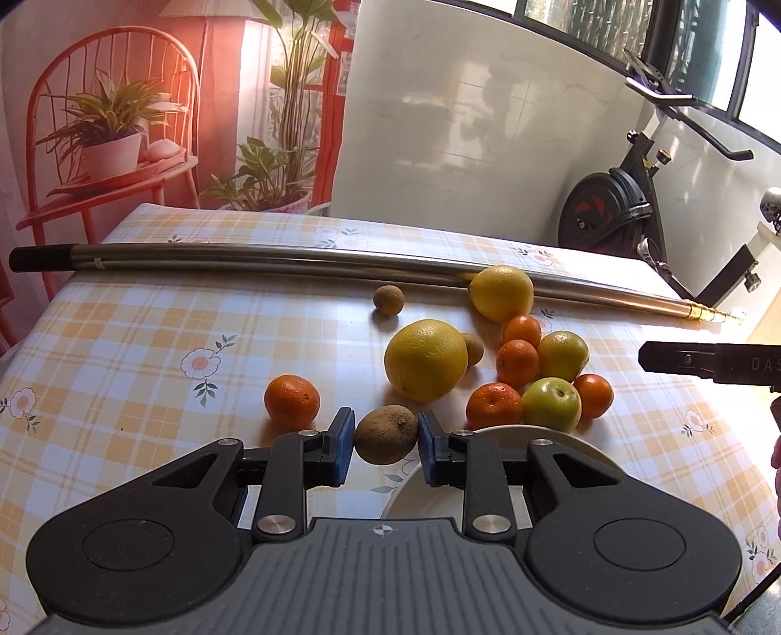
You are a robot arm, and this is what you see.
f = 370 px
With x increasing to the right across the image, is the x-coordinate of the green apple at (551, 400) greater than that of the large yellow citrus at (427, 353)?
Yes
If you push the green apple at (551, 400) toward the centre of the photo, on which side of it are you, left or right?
Right
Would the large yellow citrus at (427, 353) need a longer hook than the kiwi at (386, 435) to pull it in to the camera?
Yes
